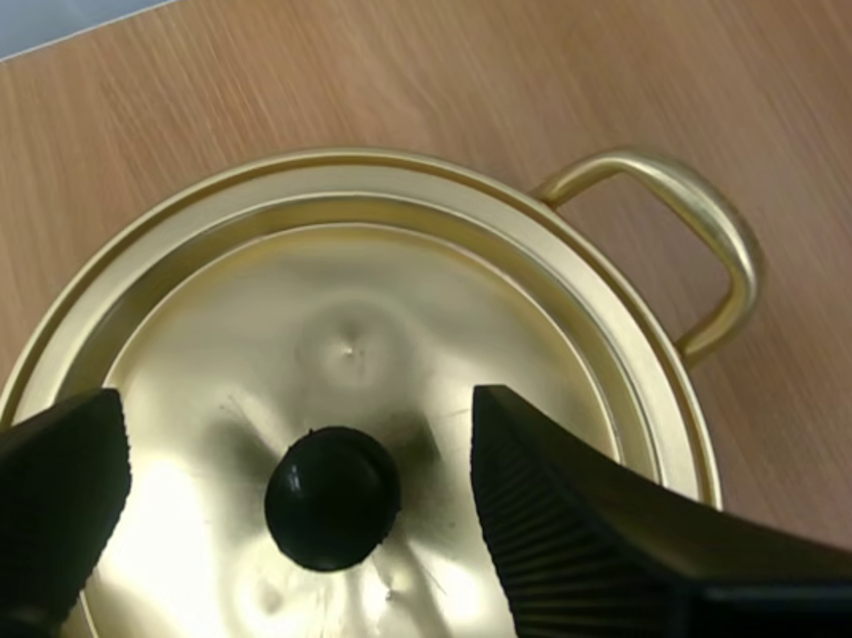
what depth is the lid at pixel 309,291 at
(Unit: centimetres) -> 16 centimetres
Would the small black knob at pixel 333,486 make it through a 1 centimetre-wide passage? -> no
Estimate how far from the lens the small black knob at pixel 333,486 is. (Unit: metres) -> 0.12 metres
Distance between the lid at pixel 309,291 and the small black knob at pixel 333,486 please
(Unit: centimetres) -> 6 centimetres
